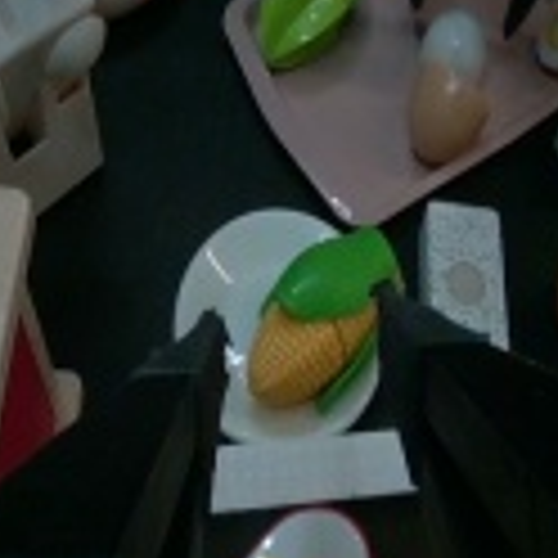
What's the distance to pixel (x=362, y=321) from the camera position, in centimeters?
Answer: 29.8 cm
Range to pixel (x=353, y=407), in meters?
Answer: 0.302 m
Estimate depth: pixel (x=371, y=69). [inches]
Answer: 15.7 in
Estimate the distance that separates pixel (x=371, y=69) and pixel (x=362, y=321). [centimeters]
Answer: 14.5 cm
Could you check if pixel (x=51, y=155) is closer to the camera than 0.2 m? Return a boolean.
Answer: False
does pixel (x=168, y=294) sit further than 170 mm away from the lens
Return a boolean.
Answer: True
